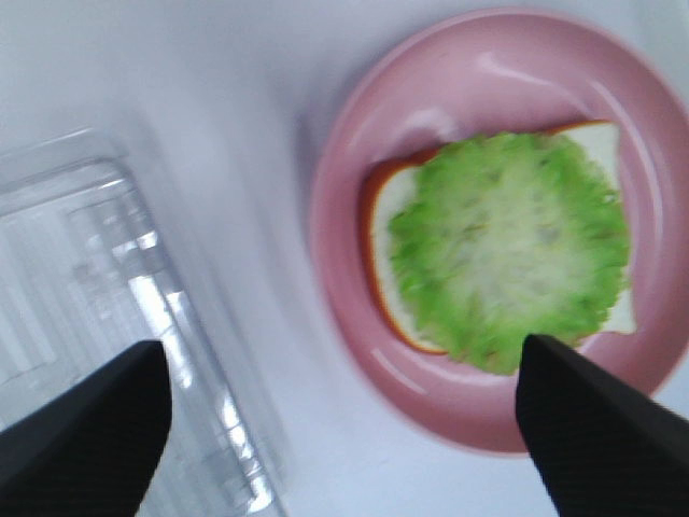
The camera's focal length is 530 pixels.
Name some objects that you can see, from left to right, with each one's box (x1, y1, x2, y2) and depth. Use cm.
clear plastic container: [0, 130, 284, 517]; 23.4 cm
pink plate: [311, 9, 689, 452]; 25.8 cm
bread slice: [358, 121, 635, 354]; 23.6 cm
green lettuce: [389, 134, 630, 375]; 24.6 cm

